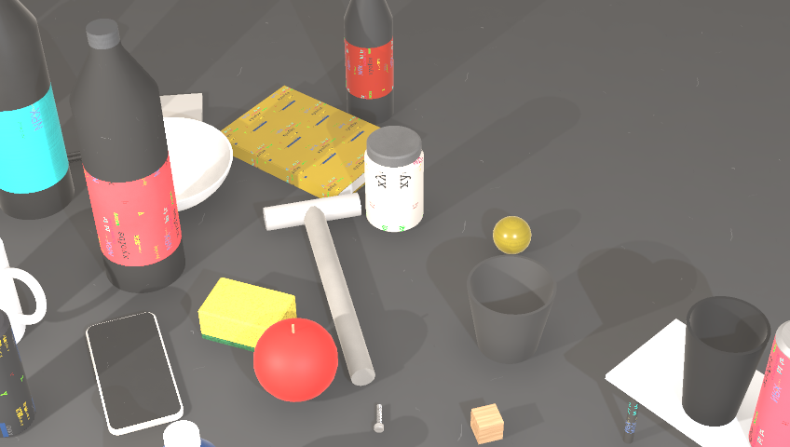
Measured from the camera, the sponge seen at column 242, row 313 is 4.3 feet away.
The camera's distance to the block seen at column 486, row 424 comes out to 4.0 feet.
The bottle seen at column 127, row 165 sits 4.2 feet from the camera.
